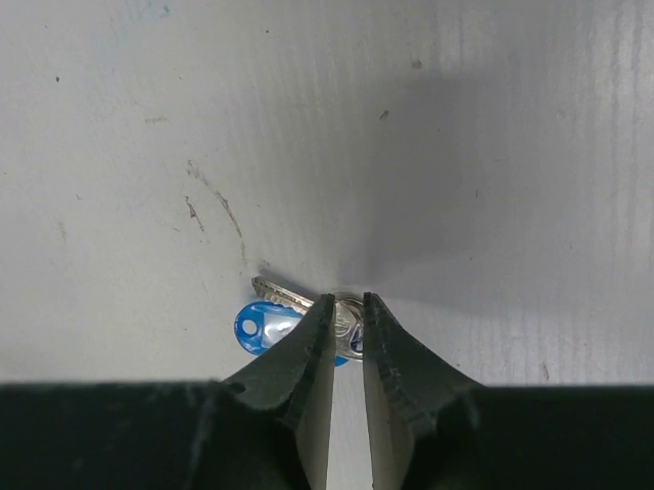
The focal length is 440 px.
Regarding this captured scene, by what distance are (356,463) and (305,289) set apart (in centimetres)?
9.5

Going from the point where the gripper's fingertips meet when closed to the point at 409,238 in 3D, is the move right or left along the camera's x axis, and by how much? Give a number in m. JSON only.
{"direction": "right", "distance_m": 0.020}

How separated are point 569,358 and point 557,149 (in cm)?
7.1

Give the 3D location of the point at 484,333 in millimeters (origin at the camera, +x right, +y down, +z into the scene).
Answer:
(55, 31, 150)

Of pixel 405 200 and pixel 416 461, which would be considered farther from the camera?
pixel 405 200

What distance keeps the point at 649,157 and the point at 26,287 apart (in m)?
0.283

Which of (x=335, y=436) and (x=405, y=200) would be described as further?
(x=335, y=436)

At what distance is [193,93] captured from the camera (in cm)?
15.3

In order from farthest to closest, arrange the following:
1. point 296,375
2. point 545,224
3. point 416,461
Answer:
point 545,224, point 296,375, point 416,461

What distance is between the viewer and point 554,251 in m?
0.129

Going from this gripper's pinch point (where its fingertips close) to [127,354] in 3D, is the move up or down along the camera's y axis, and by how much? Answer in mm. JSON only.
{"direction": "down", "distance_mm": 38}

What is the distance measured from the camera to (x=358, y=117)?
13.5 centimetres

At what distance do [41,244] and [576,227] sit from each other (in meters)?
0.233

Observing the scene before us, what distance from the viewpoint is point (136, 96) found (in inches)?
6.39

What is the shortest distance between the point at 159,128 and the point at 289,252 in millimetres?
66

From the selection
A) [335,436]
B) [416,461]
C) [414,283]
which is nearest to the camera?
[416,461]

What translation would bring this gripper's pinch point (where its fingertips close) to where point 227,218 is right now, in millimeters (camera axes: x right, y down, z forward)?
(-45, -29, 22)

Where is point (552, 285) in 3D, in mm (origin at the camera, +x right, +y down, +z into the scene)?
(70, 13, 133)

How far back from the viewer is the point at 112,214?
194mm

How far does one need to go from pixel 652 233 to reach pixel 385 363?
0.289ft

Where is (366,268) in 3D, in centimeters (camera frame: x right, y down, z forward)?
(1.4, 0.9, 15.7)

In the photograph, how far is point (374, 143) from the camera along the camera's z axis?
0.136 metres

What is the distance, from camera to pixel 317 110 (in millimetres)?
139

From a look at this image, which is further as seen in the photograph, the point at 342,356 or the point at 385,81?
the point at 342,356

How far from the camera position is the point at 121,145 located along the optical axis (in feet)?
0.575

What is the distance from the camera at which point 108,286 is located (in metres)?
0.216

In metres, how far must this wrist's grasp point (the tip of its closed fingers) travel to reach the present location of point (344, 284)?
0.015
